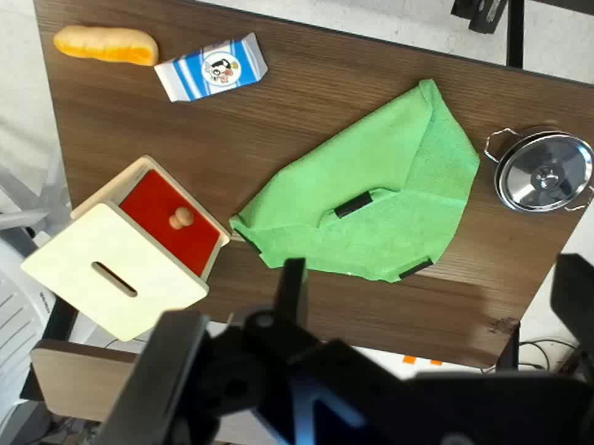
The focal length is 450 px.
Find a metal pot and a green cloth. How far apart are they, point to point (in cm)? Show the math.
Metal pot: at (546, 162), depth ≈ 48.4 cm
Green cloth: at (403, 158), depth ≈ 52.0 cm
Offset across the image ≈ 14.9 cm
Depth offset = 52.0 − 48.4 = 3.6 cm
Distance = √(offset across the image² + depth offset²) = √(14.9² + 3.6²) = 15.3 cm
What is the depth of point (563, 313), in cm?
15.8
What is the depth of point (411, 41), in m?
1.04
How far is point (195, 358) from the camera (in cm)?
10.0
